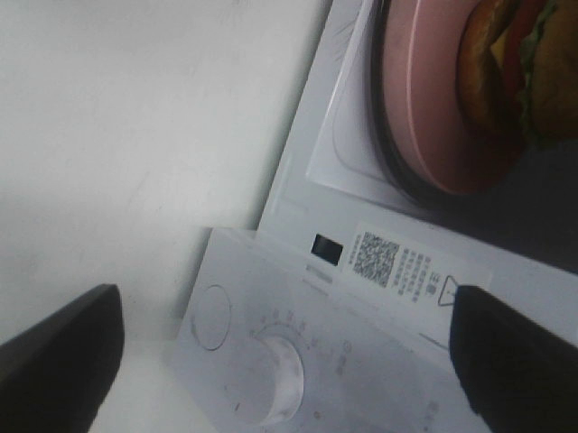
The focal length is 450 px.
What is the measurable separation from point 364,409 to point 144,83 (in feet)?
0.645

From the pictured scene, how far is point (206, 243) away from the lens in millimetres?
302

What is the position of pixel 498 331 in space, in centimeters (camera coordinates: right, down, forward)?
(4.6, 2.9, 9.9)

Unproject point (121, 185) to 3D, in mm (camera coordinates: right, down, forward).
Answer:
(-95, -8, 257)

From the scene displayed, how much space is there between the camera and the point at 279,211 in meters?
0.282

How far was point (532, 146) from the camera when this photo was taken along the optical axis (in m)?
0.322

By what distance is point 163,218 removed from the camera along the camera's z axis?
27.9 centimetres

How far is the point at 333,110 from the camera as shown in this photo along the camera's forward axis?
10.99 inches

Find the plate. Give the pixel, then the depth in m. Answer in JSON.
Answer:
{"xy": [424, 118], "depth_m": 0.319}

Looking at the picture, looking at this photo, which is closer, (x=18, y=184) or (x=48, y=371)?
(x=48, y=371)

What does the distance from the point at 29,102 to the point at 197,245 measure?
129mm

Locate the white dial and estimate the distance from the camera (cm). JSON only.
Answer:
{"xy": [272, 370], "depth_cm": 19.8}

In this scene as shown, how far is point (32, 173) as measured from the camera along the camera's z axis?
0.748 ft

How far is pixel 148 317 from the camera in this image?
289 millimetres

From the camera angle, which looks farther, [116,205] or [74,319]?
[116,205]

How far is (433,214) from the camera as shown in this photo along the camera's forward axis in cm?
38.5

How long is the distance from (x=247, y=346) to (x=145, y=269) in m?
0.099

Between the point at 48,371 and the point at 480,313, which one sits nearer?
the point at 48,371

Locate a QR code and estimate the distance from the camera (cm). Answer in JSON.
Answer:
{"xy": [375, 257], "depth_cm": 19.6}

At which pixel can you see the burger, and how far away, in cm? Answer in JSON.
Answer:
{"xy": [519, 73], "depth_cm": 28.9}

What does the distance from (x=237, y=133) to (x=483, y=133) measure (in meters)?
0.191
